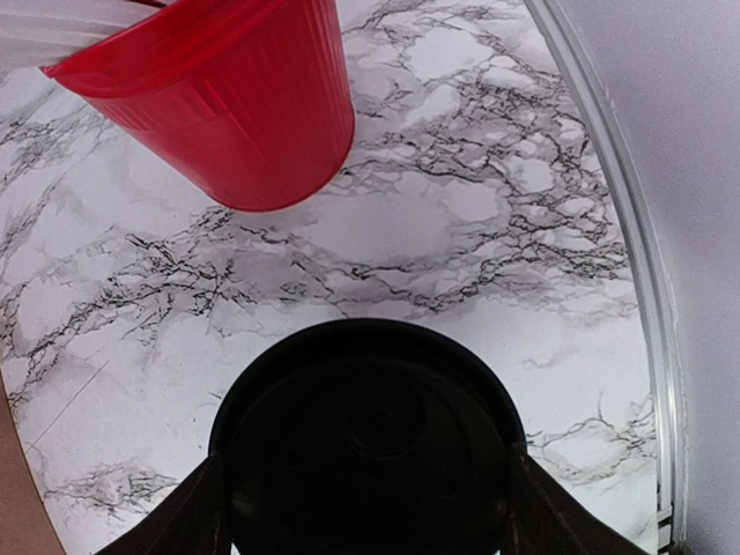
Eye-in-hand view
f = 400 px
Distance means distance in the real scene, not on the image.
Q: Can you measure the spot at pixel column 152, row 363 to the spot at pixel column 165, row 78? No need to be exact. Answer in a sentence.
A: The actual distance between the spot at pixel column 152, row 363 and the spot at pixel column 165, row 78 is close to 0.18 m.
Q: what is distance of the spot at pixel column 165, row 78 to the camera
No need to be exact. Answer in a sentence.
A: The distance between the lens and the spot at pixel column 165, row 78 is 0.09 m.
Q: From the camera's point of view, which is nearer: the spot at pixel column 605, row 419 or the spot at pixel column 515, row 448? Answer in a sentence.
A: In the comparison between the spot at pixel column 605, row 419 and the spot at pixel column 515, row 448, the closer to the camera is the spot at pixel column 515, row 448.
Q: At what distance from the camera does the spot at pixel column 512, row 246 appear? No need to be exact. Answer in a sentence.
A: Looking through the camera, the spot at pixel column 512, row 246 is about 0.21 m away.
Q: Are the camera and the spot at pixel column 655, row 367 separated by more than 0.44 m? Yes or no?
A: no
